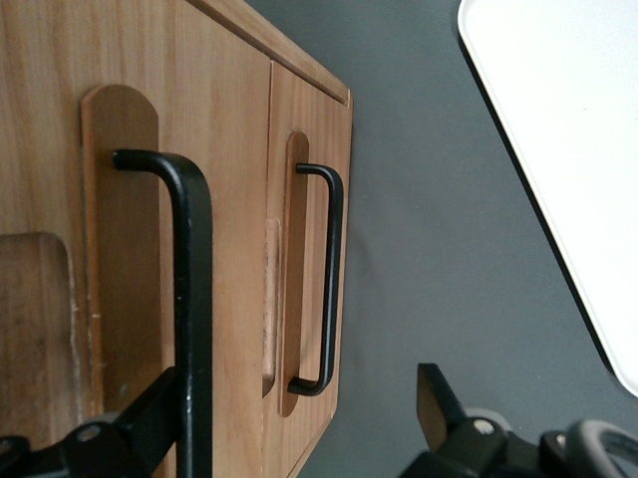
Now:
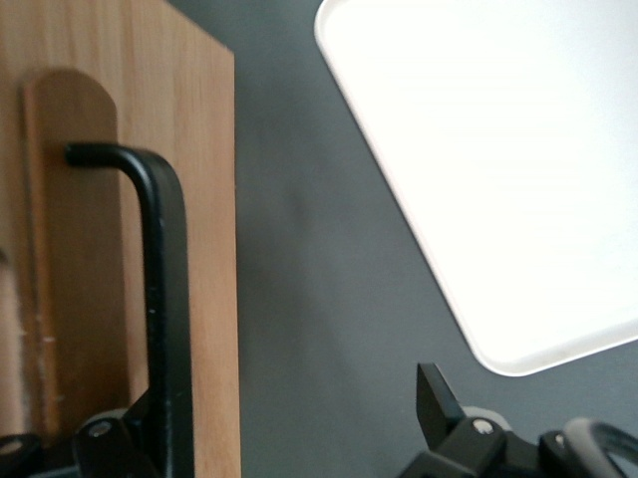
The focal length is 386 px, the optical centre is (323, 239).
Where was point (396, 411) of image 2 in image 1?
[514, 426]
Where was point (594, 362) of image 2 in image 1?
out of view
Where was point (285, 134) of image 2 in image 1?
[412, 130]
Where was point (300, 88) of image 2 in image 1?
[433, 81]
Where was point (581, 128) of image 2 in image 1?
out of view
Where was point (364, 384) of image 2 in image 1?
[480, 395]
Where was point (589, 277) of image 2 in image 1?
out of view
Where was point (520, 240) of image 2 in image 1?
out of view
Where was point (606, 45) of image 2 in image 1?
out of view
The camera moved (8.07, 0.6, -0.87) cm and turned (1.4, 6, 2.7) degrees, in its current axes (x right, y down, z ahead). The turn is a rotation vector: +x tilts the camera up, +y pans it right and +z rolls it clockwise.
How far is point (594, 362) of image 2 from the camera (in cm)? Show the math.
In image 1: out of view, so can't triangulate
Depth by eye: about 33.8 cm
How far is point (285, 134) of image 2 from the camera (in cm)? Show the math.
In image 1: (412, 130)
Lens distortion: small
Without the rotation = (412, 130) rotated by (-1.4, -6, -2.7) degrees = (365, 139)
Disparity in x = 365 - 285 = 80 px
Pixels from centre = 365 - 323 = 42 px
Depth = (focal length * move right - pixels from centre * move ahead) / disparity = (386 * 8.07 - 42 * (-0.87)) / 80 = (3115.02 - (-36.54)) / 80 = 3151.56 / 80 = 39.4 cm
